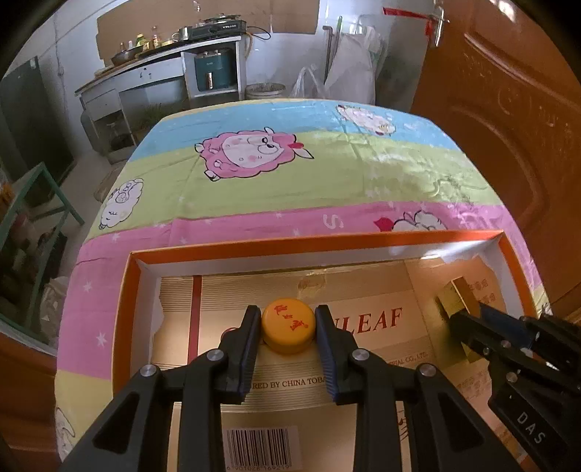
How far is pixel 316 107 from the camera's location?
0.320m

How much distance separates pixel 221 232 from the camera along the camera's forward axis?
166 millimetres

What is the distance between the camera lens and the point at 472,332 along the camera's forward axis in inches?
3.56

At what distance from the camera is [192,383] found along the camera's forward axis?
58mm

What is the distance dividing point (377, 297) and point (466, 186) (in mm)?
232

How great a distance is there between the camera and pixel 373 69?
0.877 m

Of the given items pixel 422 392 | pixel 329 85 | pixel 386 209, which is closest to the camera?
pixel 422 392

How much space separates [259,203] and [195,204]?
0.057 m

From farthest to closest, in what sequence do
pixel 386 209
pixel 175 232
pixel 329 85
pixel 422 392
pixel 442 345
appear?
pixel 329 85, pixel 386 209, pixel 175 232, pixel 442 345, pixel 422 392

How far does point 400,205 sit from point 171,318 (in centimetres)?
20.7

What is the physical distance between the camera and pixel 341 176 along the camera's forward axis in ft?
0.689

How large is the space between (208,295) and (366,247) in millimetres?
104

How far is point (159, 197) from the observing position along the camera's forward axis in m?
0.190

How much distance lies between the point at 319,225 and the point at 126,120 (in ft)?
5.632

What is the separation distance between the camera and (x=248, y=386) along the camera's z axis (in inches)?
2.76

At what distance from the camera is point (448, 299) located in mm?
123

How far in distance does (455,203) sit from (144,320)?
308 millimetres

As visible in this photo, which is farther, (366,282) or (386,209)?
(386,209)

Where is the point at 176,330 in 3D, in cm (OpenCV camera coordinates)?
(-7.0, 5.6, 11.5)

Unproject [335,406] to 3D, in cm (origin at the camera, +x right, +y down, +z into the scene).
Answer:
(2.4, 8.9, 9.2)

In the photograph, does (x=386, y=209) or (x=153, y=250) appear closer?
(x=153, y=250)

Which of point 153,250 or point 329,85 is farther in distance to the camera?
point 329,85

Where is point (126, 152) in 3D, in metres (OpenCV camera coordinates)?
(-1.261, -0.682, 1.324)
